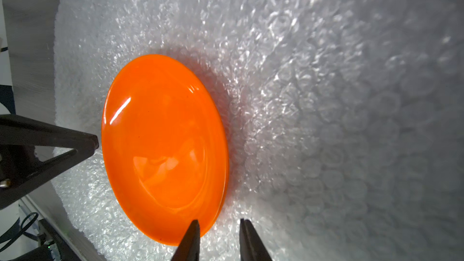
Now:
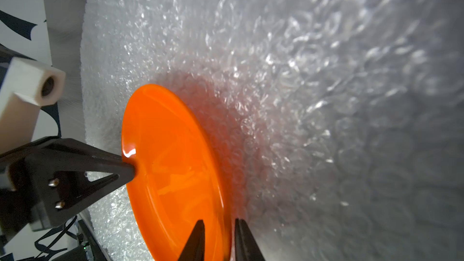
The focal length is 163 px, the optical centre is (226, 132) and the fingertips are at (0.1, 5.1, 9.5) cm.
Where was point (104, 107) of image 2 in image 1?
[82, 84]
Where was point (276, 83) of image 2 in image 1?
[258, 48]
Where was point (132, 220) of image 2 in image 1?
[112, 199]
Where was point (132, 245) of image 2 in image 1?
[113, 223]
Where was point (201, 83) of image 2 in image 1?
[194, 54]
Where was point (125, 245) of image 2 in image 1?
[105, 224]
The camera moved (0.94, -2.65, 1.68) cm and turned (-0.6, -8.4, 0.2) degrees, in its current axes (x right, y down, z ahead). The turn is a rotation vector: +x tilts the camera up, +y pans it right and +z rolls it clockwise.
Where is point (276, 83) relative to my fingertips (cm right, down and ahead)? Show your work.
Match in image 1: (258, 48)
Lens distortion: small, but non-square pixels can throw off triangulation
Estimated depth ≈ 8.3 cm
Right of the camera ≈ 2.6 cm
Down from the camera ≈ -2.3 cm
Offset = (right, down, depth) - fingertips = (2.6, -2.3, 8.3) - (0.1, 5.1, 9.5) = (2.5, -7.4, -1.2) cm
Would the fingertips close on that exact spot? no
